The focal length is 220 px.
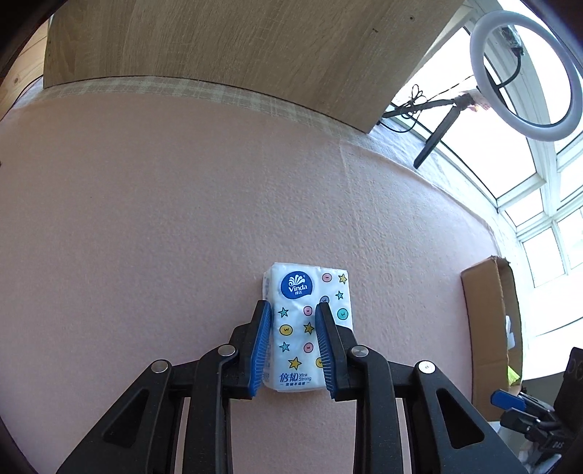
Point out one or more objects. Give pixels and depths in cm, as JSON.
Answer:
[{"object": "tissue pack", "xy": [309, 324], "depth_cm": 12.1}]

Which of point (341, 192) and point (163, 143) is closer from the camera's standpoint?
point (163, 143)

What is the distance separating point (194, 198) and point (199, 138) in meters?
0.067

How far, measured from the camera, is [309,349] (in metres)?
0.114

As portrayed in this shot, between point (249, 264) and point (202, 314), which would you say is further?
point (249, 264)

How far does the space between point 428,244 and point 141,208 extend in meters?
0.312

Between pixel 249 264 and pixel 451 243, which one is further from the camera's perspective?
pixel 451 243

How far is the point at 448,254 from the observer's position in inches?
10.91

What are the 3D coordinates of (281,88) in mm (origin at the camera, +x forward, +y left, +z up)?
(236, 15, 207)

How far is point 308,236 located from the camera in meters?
0.178

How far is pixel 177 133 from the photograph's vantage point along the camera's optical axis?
0.537ft

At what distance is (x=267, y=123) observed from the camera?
21.5cm

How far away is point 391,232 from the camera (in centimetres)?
22.9

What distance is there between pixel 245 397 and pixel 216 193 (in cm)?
13.9

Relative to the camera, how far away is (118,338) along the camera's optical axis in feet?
0.308

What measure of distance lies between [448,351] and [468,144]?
25.40 inches

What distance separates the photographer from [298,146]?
0.722ft

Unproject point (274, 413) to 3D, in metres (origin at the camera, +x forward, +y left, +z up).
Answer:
(0.115, 0.011, -0.105)
